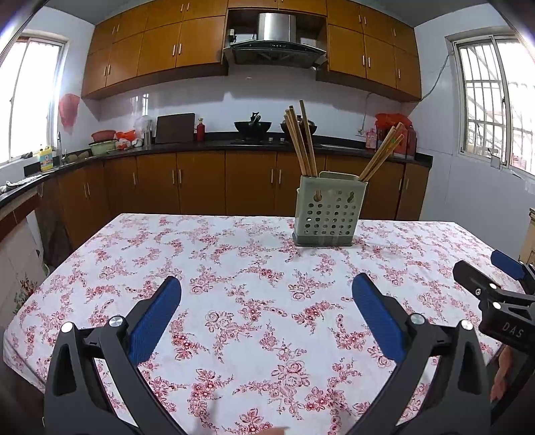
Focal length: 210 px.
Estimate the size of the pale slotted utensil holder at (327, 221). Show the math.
Real size ≈ 15.3 cm
Edges: (325, 246), (334, 172)
Size in pixels = √((334 - 325)² + (246 - 172)²) = 75 px
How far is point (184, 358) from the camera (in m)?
0.17
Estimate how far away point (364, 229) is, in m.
0.49
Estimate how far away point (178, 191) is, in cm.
148.2
